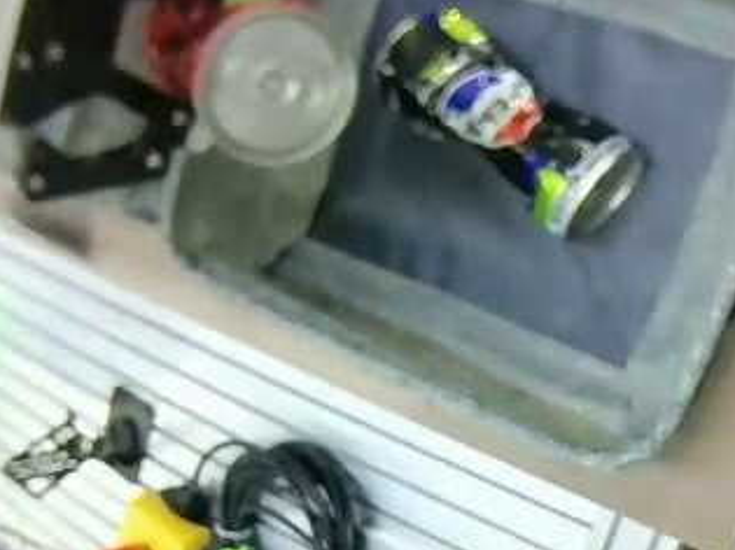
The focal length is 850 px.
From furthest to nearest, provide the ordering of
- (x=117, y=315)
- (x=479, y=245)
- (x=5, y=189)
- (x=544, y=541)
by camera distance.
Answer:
(x=117, y=315) → (x=5, y=189) → (x=544, y=541) → (x=479, y=245)

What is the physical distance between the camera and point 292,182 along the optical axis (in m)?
0.497

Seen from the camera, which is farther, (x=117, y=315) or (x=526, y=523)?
(x=117, y=315)

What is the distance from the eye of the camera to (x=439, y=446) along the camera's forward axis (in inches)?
24.01

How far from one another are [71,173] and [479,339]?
8.89 inches

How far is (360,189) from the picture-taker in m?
0.483

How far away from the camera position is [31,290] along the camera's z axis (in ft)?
2.831

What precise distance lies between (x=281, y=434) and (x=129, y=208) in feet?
0.762

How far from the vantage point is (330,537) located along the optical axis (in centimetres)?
62.4

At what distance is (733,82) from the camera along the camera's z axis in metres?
0.373

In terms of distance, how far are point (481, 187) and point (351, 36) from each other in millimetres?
122

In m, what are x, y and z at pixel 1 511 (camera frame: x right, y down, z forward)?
(-0.423, 0.256, 0.886)

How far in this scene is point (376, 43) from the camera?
475 millimetres

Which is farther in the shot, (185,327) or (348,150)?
(185,327)

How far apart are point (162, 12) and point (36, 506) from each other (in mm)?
696

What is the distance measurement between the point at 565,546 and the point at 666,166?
0.960ft

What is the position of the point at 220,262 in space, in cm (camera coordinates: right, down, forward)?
(-7.9, -0.8, 45.4)

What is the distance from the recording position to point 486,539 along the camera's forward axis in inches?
23.12

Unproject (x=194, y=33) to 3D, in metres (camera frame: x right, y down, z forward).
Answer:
(-0.069, -0.096, 0.325)

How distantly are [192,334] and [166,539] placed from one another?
0.178m

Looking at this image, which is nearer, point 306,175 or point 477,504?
point 306,175

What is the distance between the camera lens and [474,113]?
1.306 ft

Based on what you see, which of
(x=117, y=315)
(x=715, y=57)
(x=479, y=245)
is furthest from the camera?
(x=117, y=315)
